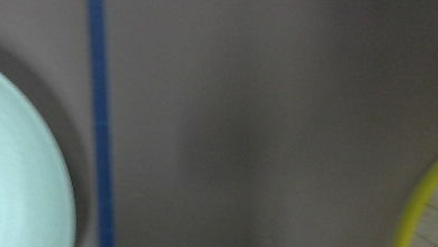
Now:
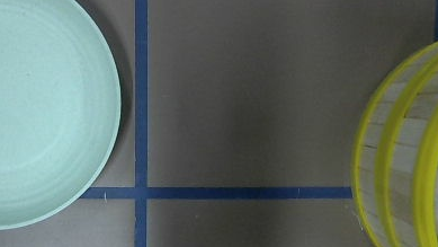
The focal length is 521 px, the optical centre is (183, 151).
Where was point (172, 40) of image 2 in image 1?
[145, 119]
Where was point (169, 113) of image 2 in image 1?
[142, 216]
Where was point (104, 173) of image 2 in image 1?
out of view
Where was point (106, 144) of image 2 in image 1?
out of view
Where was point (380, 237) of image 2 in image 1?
out of view
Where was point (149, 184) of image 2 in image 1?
out of view
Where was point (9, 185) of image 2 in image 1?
out of view
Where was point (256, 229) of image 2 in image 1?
out of view
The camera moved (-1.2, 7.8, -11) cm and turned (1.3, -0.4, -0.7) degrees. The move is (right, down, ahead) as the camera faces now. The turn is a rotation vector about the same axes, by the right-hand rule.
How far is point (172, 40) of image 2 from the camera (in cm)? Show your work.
In image 1: (145, 119)
Lens distortion: small
Corrected for the turn = (145, 119) rotated by (-1.3, 0.4, 0.7) degrees = (149, 130)
Shift in y = 130 - 40 = 90 px
Pixels from centre = 130 - 151 = -21 px
Depth = (focal length * move down - pixels from centre * move ahead) / shift = (521 * 7.8 - (-21) * (-11)) / 90 = (4063.8 - 231) / 90 = 3832.8 / 90 = 42.6 cm
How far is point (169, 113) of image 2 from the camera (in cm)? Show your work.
In image 1: (142, 216)
Lens distortion: small
Corrected for the turn = (142, 216) rotated by (-1.3, 0.4, 0.7) degrees = (145, 228)
Shift in y = 228 - 113 = 115 px
Pixels from centre = 228 - 151 = 77 px
Depth = (focal length * move down - pixels from centre * move ahead) / shift = (521 * 7.8 - 77 * (-11)) / 115 = (4063.8 - (-847)) / 115 = 4910.8 / 115 = 42.7 cm
